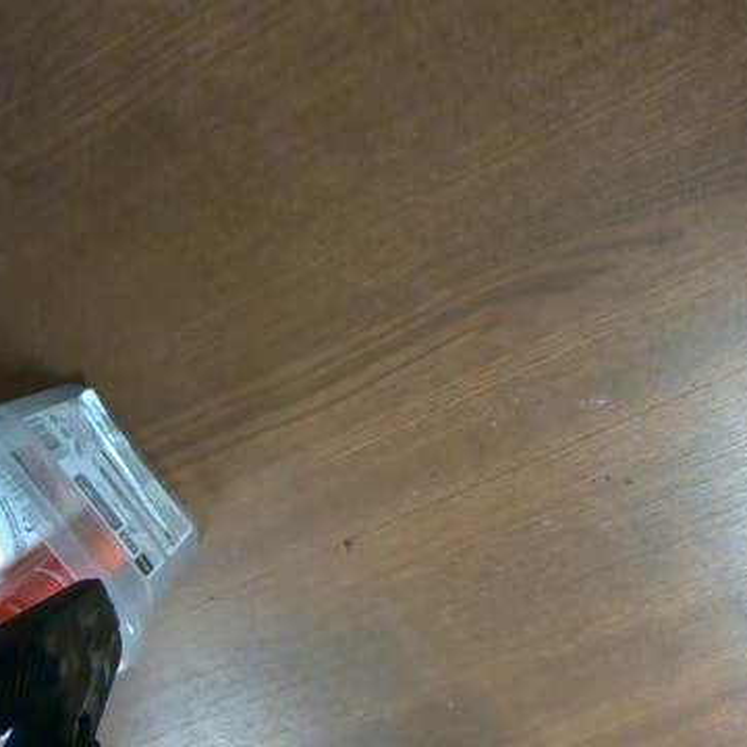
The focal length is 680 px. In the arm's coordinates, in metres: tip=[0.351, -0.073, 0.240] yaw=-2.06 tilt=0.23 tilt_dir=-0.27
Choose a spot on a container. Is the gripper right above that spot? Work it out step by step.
Container: pixel (46, 449)
Where the gripper would land: (469, 341)
Error right in the picture ≈ -0.182 m
Error up in the picture ≈ -0.039 m
Picture right, in the arm's axes = (cos(yaw), sin(yaw)) = (cos(-2.06), sin(-2.06)) = (-0.470, -0.883)
Picture up, in the arm's axes = (-sin(yaw), cos(yaw)) = (0.883, -0.470)
Move = error right · picture right + error up · picture up = -0.182 · (-0.470, -0.883) + (-0.039) · (0.883, -0.470) = (0.051, 0.179) m
Goal = tip + move = (0.351, -0.073) + (0.051, 0.179) = (0.402, 0.106) m
Length of the move = √(0.051² + 0.179²) = 0.186 m
Lined up (within 0.02 m)? 0.186 ≥ 0.02, so no
